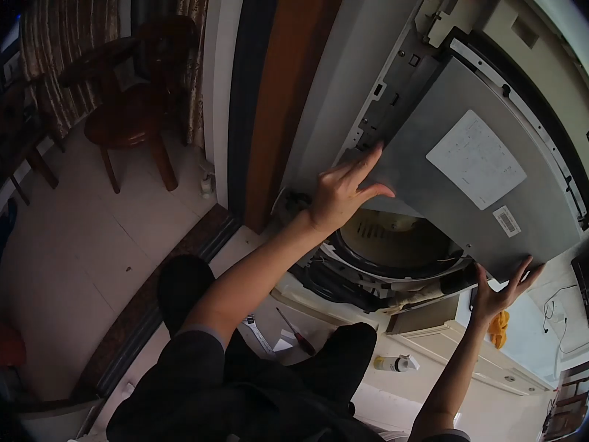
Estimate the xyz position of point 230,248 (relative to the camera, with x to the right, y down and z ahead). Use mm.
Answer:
(-250, 108, 853)

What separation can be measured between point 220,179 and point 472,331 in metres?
0.887

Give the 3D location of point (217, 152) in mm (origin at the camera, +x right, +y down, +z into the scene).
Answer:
(-262, -231, 715)

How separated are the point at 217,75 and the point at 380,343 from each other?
113.6cm

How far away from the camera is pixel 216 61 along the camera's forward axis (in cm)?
44.0

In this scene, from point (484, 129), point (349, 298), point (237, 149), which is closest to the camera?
point (484, 129)

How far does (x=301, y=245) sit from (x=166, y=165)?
92.8 centimetres

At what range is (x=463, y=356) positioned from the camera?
0.904 ft

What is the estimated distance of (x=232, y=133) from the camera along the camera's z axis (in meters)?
0.586

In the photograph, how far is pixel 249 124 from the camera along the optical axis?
53.0 centimetres

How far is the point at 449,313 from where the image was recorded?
0.538 m

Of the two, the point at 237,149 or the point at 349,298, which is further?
the point at 349,298

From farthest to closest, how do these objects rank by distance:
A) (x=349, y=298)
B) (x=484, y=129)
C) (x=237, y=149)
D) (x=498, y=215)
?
1. (x=349, y=298)
2. (x=237, y=149)
3. (x=498, y=215)
4. (x=484, y=129)

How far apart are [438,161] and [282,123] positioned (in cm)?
35.7

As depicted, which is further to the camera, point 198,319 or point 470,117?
point 198,319

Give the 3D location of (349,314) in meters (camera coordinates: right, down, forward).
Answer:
(0.214, 0.364, 0.815)

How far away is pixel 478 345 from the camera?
27.0 cm

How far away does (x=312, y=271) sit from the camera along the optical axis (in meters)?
0.814

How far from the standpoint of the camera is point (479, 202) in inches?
8.99

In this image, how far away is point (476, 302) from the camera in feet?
0.985

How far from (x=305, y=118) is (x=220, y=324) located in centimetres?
67.4

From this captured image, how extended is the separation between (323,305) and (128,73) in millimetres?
1352
